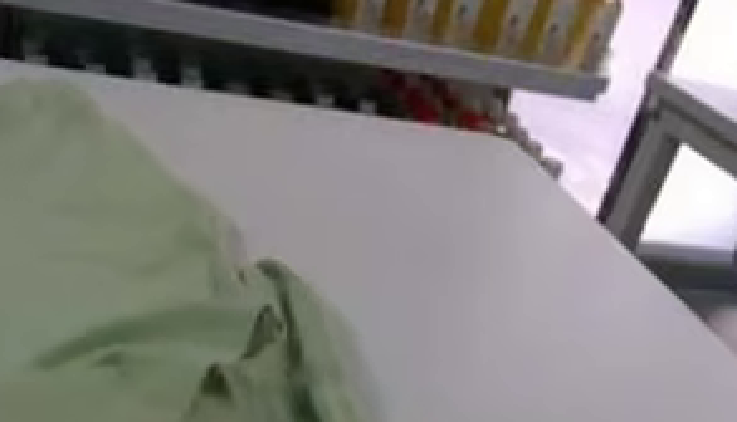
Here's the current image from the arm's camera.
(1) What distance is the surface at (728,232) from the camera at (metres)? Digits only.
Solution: 2.482
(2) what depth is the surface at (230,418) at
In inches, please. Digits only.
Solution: 11.5
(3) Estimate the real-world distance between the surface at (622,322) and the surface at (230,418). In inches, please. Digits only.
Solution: 9.9
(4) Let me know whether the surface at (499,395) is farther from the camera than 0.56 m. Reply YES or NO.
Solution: NO.
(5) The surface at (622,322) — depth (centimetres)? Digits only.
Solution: 45.5
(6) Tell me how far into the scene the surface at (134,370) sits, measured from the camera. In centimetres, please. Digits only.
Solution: 30.1
